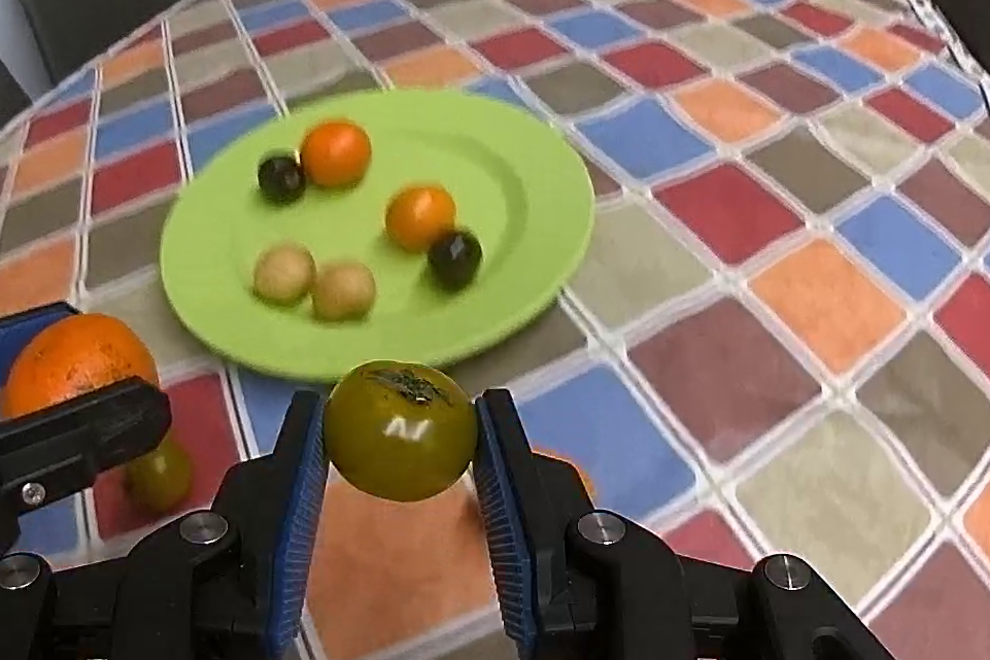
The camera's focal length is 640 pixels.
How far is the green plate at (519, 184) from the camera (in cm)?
31.3
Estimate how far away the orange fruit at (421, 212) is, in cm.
29.3
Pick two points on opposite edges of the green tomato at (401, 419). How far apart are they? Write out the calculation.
Real span: about 2.6 cm
Edge pixels: (391, 499), (408, 364)
Span in the image = sqrt((408 - 391)^2 + (499 - 364)^2) = 136 px
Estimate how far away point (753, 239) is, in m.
0.286
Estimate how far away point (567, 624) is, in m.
0.066
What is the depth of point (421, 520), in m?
0.207
